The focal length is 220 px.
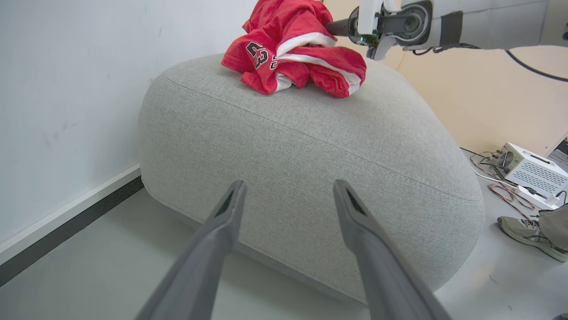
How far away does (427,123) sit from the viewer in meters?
0.371

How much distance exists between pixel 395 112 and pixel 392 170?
0.133 meters

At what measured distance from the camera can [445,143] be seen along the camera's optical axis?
0.339 meters

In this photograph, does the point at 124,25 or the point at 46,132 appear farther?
the point at 124,25

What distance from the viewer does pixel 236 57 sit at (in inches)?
12.44

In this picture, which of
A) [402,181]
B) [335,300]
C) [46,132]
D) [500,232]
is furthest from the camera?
[500,232]

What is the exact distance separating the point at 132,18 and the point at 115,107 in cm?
16.6

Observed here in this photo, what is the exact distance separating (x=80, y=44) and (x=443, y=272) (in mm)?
623

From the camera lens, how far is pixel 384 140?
29.5 centimetres

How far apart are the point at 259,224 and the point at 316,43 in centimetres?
28.1

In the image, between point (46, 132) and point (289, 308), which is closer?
point (46, 132)

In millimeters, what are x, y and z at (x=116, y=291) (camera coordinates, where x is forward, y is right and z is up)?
(363, -295, -215)

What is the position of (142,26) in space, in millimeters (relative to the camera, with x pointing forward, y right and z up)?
(397, -270, 269)

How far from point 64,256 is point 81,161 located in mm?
181

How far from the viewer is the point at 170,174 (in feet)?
1.158

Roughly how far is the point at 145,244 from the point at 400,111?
0.558 metres

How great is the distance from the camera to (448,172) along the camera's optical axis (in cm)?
28.7

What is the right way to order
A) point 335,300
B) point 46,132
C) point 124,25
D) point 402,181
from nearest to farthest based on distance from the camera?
point 402,181 < point 46,132 < point 124,25 < point 335,300

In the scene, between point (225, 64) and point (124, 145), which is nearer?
point (225, 64)

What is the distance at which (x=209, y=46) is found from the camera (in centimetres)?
59.6

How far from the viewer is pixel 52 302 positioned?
0.322 metres

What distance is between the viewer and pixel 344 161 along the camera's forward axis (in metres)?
0.277

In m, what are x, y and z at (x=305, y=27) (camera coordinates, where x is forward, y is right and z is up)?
(0.314, 0.029, 0.206)
